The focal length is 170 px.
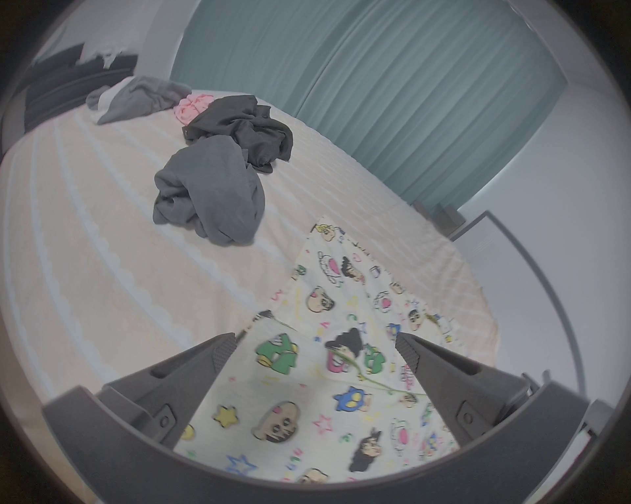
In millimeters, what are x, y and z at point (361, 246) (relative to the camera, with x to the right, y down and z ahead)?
(106, -12, 379)

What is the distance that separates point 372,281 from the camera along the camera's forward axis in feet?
1.063

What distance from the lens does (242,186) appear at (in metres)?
0.201

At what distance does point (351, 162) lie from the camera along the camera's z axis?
922 millimetres

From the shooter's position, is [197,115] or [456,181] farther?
[456,181]

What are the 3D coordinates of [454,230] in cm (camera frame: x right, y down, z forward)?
(118.6, -18.0, 119.3)

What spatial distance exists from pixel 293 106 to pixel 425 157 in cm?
117.6

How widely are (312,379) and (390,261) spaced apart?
0.355 meters

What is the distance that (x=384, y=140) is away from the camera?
1172 millimetres

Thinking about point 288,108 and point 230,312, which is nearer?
point 230,312

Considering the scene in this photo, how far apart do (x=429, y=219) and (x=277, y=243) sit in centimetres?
151.1

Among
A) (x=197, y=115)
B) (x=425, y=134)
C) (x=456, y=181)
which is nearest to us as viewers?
(x=197, y=115)

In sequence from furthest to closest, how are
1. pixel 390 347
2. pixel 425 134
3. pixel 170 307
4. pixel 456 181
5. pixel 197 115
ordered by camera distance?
pixel 456 181 → pixel 425 134 → pixel 197 115 → pixel 390 347 → pixel 170 307

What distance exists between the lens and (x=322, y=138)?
94.9 centimetres

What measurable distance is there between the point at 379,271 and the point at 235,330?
0.299 metres

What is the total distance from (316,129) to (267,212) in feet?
4.448

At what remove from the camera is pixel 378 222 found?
21.13 inches

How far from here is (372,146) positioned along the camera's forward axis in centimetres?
122.9

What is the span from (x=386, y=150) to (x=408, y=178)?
319 millimetres

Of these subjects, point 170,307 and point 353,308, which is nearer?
point 170,307

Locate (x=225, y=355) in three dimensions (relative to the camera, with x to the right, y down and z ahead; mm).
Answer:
(-51, 59, 81)

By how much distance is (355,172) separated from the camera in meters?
0.820

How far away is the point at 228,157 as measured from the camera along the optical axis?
193mm
